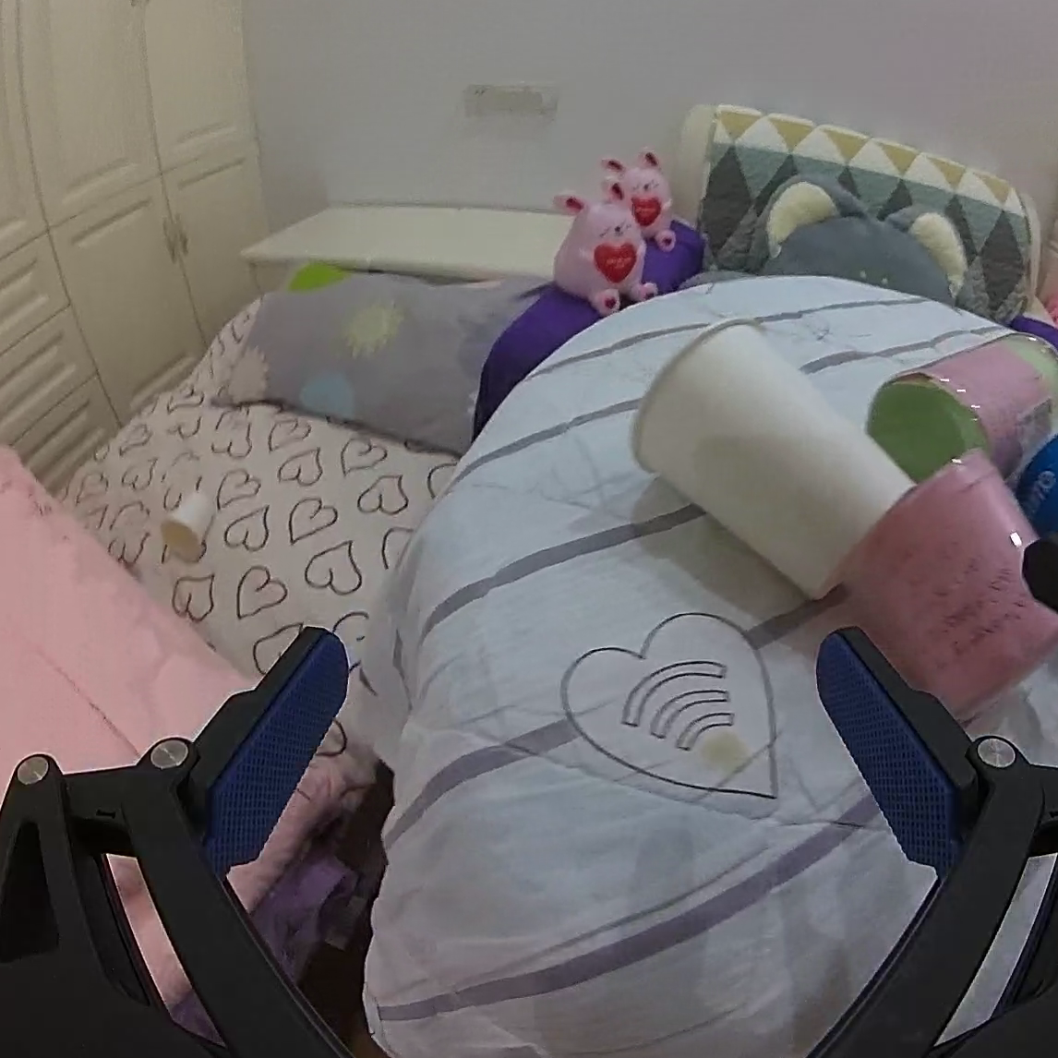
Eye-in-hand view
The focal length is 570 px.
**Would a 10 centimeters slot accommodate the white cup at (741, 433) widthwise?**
yes

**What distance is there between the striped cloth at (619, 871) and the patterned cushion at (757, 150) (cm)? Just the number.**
108.2

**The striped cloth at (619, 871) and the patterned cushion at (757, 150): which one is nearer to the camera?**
striped cloth

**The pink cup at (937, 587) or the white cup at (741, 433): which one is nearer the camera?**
pink cup

